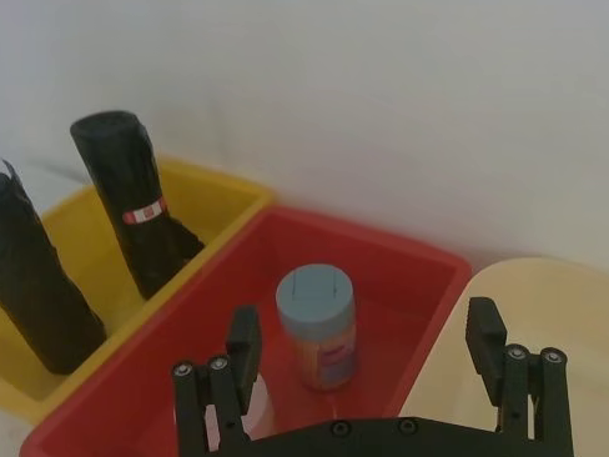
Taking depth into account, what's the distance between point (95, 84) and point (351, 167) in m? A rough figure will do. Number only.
0.28
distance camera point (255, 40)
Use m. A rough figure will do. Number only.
0.35
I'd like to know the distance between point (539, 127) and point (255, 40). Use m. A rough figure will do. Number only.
0.20
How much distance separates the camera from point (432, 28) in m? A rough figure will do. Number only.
0.28
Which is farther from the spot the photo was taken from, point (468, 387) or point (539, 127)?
point (468, 387)
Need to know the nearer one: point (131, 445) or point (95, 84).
point (131, 445)
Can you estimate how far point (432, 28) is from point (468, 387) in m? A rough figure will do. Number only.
0.24
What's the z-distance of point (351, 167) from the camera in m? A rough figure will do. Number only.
0.38
